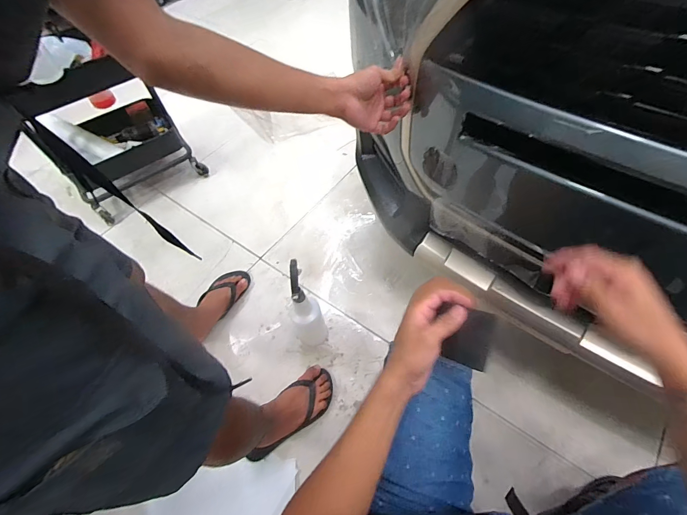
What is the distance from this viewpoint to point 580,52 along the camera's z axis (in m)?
0.388

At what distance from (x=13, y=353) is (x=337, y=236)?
1135mm

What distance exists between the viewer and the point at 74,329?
0.192 m

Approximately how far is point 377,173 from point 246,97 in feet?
1.709

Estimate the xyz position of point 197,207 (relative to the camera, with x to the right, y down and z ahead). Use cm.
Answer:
(-61.7, -21.1, 144.7)

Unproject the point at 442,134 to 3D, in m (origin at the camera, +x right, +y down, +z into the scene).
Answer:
(0.184, -0.228, 0.629)

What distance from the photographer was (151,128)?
1.503 metres

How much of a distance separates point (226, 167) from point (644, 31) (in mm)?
1527

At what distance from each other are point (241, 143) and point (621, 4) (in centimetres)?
157.0

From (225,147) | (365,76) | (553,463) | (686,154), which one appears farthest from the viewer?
(225,147)

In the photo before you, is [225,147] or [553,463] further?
[225,147]

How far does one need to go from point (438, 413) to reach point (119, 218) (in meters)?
1.580

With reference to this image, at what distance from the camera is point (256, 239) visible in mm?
1312

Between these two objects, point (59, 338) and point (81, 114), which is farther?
point (81, 114)

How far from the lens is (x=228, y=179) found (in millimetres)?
1567

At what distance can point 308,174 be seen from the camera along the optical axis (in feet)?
5.074

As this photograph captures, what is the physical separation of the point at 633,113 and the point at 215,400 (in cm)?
56.5

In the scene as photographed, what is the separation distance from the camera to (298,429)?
0.878 m

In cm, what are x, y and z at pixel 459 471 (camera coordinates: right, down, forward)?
(16.0, 29.7, 45.6)

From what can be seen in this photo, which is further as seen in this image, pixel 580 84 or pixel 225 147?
pixel 225 147

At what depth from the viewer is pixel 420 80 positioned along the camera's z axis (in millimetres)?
546

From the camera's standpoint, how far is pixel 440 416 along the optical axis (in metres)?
0.442

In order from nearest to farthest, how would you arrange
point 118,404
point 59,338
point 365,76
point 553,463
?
point 59,338, point 118,404, point 365,76, point 553,463
